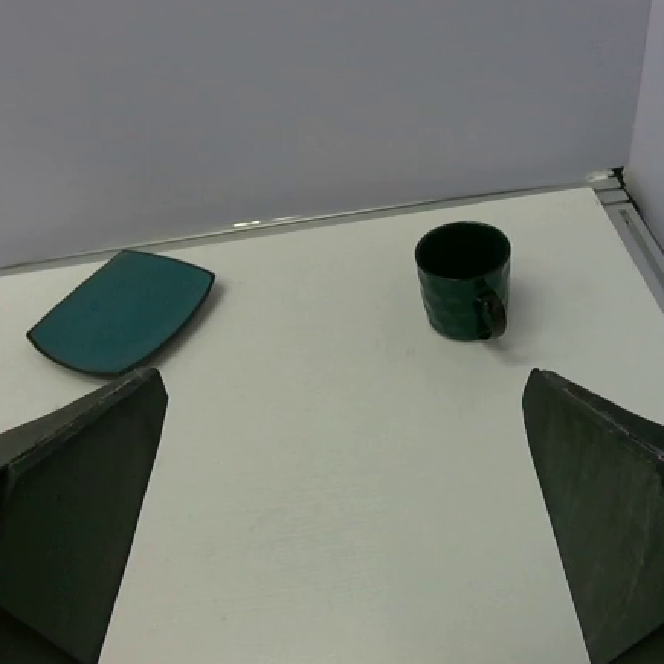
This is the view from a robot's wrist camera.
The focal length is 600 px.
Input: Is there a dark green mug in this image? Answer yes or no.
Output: yes
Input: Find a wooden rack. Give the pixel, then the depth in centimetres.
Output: No wooden rack in view, so I can't say.
